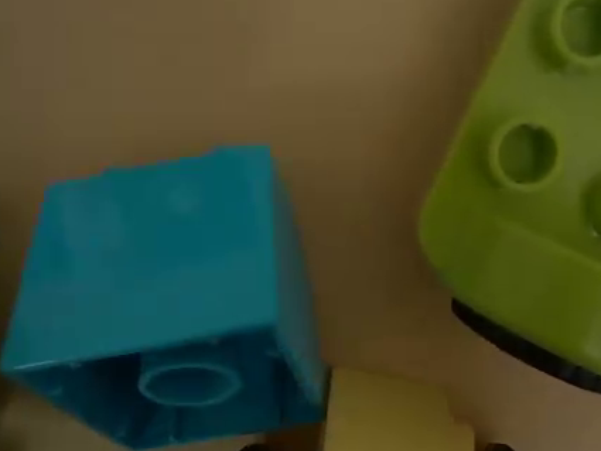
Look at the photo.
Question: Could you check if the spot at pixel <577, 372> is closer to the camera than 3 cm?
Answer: no

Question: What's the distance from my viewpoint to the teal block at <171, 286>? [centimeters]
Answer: 6.6

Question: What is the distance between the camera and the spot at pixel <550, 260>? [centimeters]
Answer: 6.2

